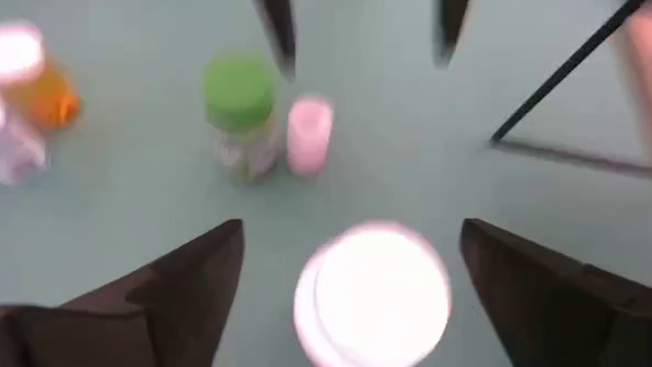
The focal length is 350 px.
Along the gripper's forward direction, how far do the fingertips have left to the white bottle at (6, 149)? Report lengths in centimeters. Still 14.2 cm.
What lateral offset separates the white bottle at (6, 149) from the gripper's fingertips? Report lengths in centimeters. From here, 23.2 cm left.
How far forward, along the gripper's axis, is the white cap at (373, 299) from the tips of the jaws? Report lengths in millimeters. Something like 11 mm.
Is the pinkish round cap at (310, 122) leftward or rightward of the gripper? Left for the pinkish round cap at (310, 122).
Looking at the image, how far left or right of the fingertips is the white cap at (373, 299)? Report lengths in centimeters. Best guess: 1.0 cm right.
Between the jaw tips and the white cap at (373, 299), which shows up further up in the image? The jaw tips are further up in the image.
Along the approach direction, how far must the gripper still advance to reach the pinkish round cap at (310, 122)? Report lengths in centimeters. 15.4 cm ahead.
